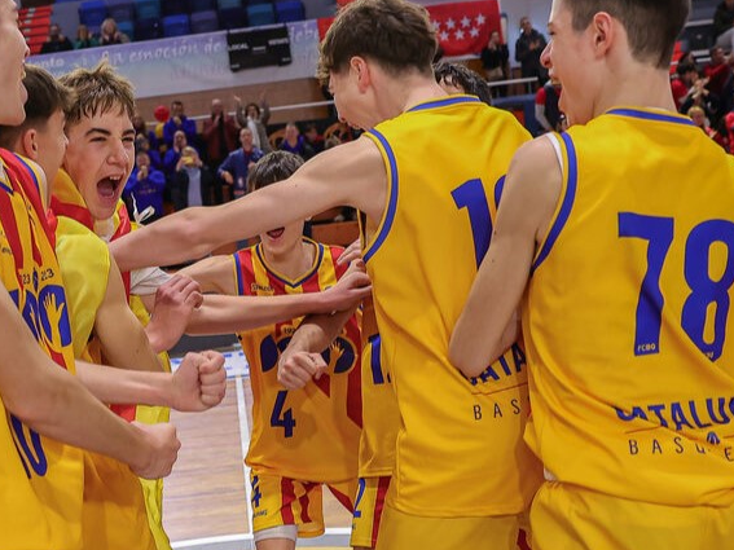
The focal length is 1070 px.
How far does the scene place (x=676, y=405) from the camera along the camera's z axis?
2417 millimetres

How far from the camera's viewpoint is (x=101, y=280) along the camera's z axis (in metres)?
2.54

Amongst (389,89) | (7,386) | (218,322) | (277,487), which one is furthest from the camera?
(277,487)

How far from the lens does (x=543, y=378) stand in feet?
8.26

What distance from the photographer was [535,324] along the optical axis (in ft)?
8.26

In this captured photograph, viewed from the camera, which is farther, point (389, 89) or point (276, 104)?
point (276, 104)

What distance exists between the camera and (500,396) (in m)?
2.80

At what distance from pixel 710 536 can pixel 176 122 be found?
51.1ft

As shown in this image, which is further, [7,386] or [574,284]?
[574,284]

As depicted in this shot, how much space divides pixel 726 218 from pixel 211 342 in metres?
11.5

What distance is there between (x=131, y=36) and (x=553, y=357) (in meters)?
20.8

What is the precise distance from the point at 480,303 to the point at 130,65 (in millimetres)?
18340

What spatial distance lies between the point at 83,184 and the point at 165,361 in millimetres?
607

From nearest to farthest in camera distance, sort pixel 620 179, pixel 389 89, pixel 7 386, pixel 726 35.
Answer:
pixel 7 386
pixel 620 179
pixel 389 89
pixel 726 35

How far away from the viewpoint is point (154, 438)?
2.23 meters

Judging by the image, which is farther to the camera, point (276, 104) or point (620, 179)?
point (276, 104)

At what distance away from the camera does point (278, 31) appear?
19.8 meters

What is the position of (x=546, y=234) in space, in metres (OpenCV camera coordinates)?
(0.39, -0.09, 2.42)

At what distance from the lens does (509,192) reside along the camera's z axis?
8.00 feet

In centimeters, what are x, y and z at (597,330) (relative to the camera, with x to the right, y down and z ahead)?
(50, 12, 241)

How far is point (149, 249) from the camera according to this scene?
117 inches

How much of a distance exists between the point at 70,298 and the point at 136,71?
18.2 metres

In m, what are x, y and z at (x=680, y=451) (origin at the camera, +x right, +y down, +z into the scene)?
(0.67, 0.38, 2.39)
